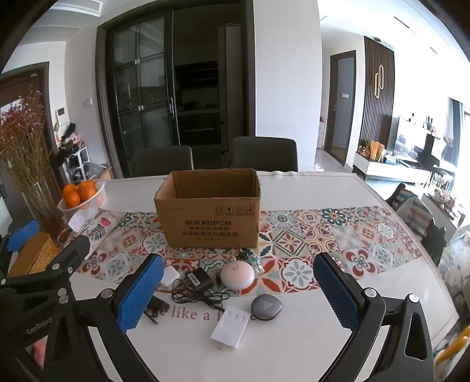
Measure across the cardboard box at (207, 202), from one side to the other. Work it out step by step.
Physical size ≈ 21.0 cm
Edges: (207, 169), (207, 248)
Size in pixels = 248 - 169 = 79 px
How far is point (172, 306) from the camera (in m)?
0.312
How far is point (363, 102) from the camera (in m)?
1.906
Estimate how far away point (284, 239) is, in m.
0.473
